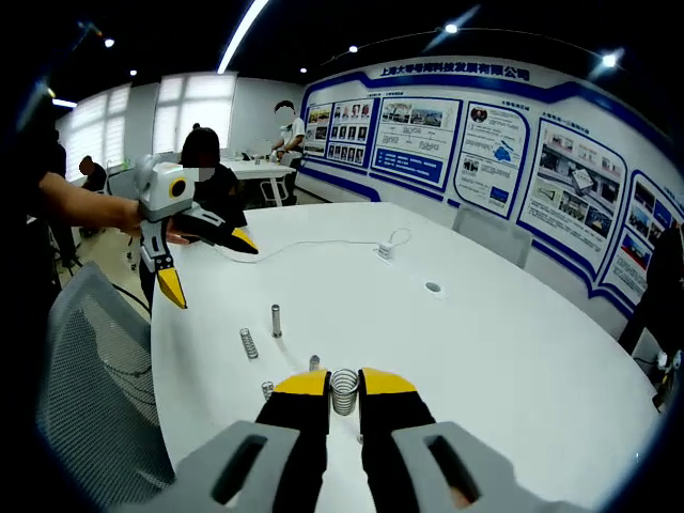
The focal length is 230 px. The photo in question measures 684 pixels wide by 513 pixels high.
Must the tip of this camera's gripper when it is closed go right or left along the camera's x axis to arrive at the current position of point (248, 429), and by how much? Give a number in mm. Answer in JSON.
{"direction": "left", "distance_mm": 33}

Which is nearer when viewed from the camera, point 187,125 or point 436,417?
point 436,417

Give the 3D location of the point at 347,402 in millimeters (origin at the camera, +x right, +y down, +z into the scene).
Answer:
(1, 76, 109)

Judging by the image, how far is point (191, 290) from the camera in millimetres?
377

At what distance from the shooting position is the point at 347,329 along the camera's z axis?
0.368 m

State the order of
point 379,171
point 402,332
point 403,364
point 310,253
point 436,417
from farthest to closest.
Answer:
point 379,171, point 310,253, point 402,332, point 403,364, point 436,417

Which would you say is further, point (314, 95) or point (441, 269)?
point (314, 95)

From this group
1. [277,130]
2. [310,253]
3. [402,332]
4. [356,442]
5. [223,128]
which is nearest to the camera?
[356,442]

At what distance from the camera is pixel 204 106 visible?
9.263 ft

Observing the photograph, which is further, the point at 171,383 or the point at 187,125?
the point at 187,125

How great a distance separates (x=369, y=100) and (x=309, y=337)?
10.808ft

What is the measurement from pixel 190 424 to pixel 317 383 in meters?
0.234

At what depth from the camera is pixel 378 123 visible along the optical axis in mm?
2546

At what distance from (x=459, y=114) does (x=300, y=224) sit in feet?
6.942

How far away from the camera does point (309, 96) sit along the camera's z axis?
3.648 meters

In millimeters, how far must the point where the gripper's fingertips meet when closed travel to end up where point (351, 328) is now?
251

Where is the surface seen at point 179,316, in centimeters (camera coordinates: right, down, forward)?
(-29.2, 9.1, 30.9)

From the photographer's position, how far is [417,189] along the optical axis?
2395mm

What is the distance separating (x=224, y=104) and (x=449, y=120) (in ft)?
12.960

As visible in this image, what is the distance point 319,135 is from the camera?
3.662m

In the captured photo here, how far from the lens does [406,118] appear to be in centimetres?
219.6

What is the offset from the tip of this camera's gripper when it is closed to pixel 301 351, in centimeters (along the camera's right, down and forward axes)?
(-6.9, 6.6, 18.8)

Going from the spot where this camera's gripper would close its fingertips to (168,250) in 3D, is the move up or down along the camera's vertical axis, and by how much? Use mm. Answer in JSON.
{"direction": "up", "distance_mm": 79}

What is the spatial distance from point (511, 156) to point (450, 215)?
92.1 centimetres

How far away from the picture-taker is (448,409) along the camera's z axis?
244mm

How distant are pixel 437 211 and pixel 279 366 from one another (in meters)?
2.368

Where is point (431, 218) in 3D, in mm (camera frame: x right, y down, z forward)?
(949, -518, 2352)
